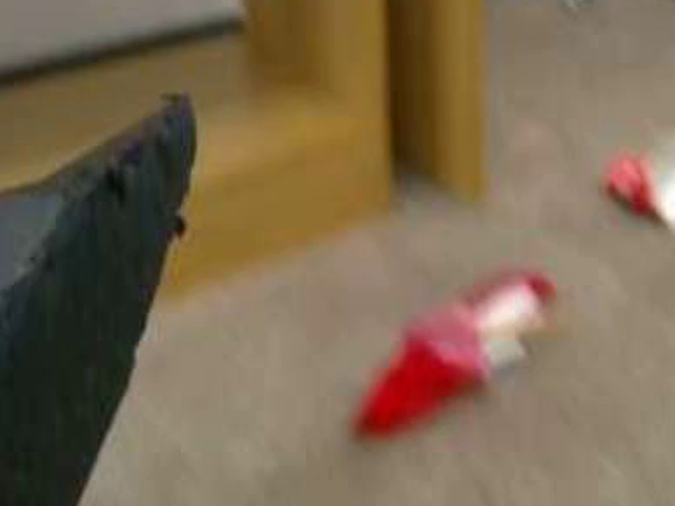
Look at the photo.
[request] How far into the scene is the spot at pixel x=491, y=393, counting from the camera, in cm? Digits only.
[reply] 76
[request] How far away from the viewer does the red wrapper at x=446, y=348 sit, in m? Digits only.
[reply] 0.75
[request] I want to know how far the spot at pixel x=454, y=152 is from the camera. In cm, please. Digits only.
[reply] 102
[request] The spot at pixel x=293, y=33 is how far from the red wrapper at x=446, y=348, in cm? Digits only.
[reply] 51
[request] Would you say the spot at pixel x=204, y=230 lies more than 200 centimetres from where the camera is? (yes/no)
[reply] No.
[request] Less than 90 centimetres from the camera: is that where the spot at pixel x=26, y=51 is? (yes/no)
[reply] No.
